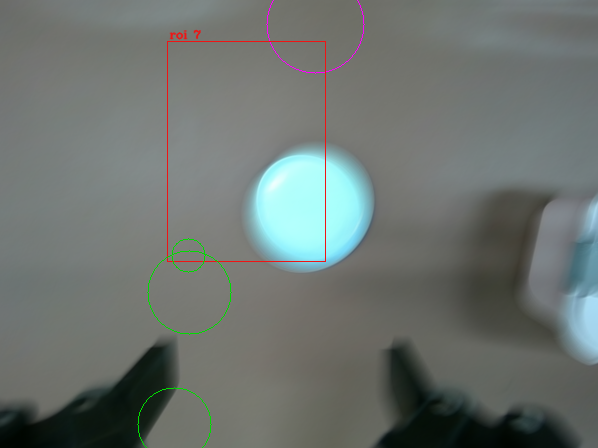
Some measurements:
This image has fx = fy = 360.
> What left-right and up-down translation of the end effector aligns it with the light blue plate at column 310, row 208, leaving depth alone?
Right 0.023 m, up 0.056 m
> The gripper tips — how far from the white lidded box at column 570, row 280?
About 0.442 m
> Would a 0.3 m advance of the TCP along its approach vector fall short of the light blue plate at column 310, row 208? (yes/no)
Yes
